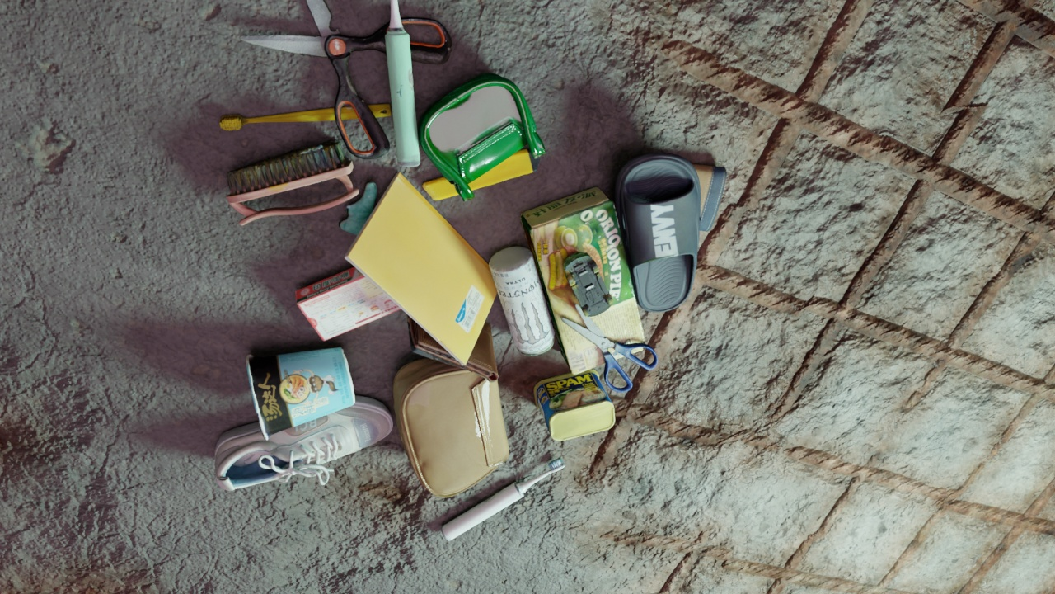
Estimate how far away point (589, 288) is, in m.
0.942
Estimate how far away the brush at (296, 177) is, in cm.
86.8
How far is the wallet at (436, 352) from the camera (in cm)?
98.9
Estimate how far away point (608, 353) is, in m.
1.026
